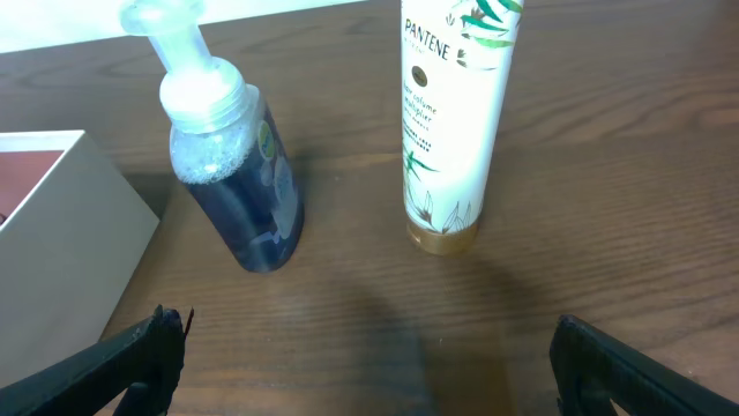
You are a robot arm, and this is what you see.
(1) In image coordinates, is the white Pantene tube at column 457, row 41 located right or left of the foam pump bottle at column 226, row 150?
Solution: right
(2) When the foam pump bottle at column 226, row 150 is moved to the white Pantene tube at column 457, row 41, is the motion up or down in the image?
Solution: up
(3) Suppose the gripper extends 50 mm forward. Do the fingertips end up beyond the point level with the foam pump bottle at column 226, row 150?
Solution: no
